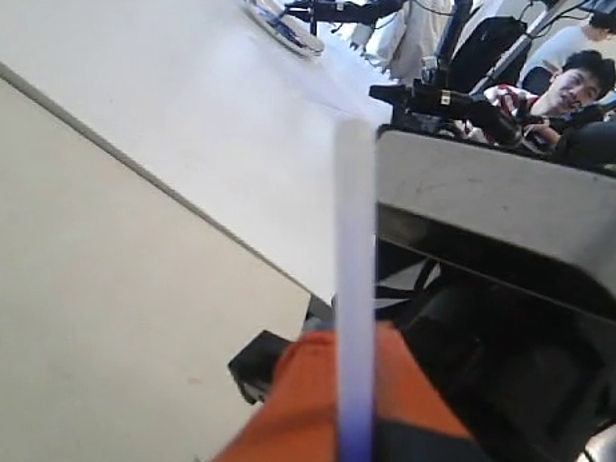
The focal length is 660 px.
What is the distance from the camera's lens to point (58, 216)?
2.113 feet

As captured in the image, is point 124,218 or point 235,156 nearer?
point 124,218

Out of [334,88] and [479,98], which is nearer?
[479,98]

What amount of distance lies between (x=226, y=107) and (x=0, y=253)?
0.594 metres

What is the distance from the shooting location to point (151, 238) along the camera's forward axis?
27.86 inches

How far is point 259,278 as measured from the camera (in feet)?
2.559

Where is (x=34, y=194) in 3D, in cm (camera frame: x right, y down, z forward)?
(-26.0, -3.6, 64.7)

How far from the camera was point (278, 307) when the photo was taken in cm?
75.6

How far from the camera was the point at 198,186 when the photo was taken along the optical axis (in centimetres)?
84.6

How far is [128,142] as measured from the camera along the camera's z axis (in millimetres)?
819

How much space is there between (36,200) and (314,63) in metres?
1.204

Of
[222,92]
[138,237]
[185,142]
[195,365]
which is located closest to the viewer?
[195,365]

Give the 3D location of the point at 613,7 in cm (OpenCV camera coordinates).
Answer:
(69.7, -51.0, 144.6)

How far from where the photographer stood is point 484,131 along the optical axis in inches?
54.04

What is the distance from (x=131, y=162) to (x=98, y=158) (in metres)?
0.045

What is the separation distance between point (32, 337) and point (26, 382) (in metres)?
0.043

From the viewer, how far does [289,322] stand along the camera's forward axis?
0.749 metres

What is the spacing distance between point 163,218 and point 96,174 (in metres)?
0.085

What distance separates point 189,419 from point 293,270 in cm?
31.1

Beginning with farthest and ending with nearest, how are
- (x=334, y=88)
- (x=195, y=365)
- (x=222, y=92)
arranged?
(x=334, y=88) > (x=222, y=92) > (x=195, y=365)

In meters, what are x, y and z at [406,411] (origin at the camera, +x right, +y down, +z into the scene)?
(0.013, 0.023, 0.086)

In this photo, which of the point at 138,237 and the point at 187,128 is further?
the point at 187,128

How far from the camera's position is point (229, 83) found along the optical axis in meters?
1.201
